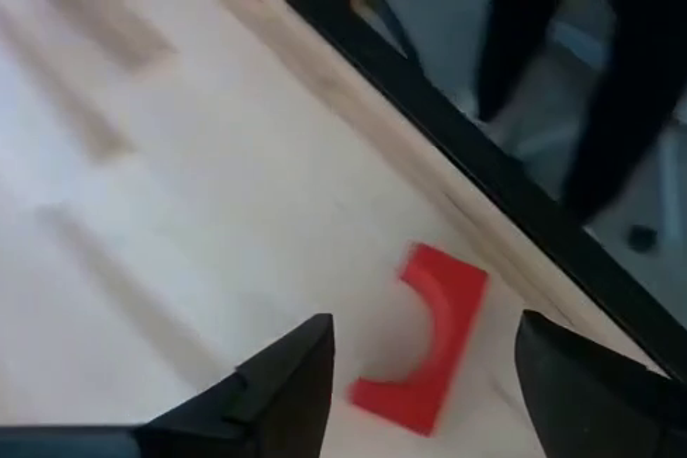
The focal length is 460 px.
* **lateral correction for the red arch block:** right
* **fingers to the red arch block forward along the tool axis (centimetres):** 7.3
